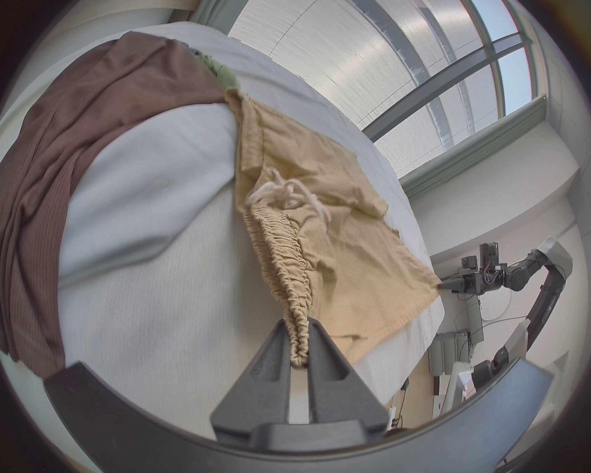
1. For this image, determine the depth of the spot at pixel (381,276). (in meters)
About 0.278m
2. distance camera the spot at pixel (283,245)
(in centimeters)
About 10.7cm
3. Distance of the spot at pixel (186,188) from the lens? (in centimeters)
About 11.9cm
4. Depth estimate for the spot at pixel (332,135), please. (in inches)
About 18.4in
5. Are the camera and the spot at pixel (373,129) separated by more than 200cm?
No
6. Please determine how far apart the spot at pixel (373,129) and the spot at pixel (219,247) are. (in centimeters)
About 160.0cm
